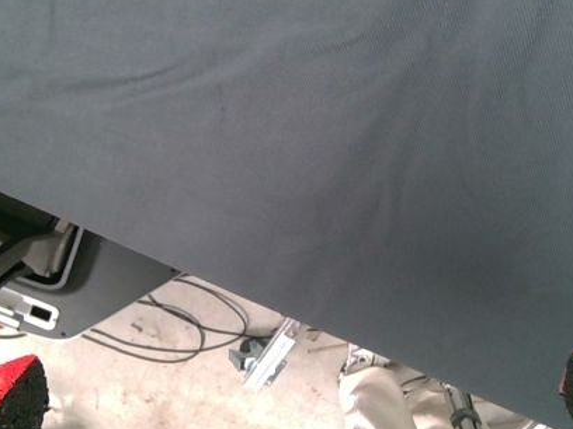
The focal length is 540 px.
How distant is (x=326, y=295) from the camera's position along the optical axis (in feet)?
0.893

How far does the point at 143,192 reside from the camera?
0.251 metres

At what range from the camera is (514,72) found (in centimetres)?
22.3

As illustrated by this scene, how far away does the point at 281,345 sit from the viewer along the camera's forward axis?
1.287 m

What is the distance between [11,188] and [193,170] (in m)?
0.088

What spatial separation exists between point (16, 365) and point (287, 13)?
172mm

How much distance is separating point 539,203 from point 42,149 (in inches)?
8.87

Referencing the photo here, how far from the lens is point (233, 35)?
0.220m

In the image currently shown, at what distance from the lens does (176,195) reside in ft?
0.825

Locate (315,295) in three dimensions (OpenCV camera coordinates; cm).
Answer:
(1.4, 4.1, 27.3)

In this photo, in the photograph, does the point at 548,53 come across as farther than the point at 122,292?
No

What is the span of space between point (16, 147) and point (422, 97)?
18.0cm

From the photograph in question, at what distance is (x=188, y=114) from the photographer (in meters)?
0.234

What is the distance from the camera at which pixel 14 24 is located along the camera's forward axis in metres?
0.219

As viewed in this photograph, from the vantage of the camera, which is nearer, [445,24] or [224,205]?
[445,24]

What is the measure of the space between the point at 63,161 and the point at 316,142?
0.378ft

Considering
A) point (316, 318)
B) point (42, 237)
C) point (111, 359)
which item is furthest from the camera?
point (111, 359)

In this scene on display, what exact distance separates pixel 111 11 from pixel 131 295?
829 mm

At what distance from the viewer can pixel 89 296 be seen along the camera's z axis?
984 mm

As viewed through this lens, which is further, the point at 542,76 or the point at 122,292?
the point at 122,292

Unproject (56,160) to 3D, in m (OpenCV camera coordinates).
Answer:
(-0.105, -0.025, 0.244)

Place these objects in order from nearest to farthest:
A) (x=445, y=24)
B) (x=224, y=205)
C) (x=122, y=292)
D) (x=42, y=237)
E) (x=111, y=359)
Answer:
(x=445, y=24) < (x=224, y=205) < (x=42, y=237) < (x=122, y=292) < (x=111, y=359)

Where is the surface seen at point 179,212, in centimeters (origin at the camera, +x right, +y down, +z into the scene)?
(-5.1, -0.1, 25.6)
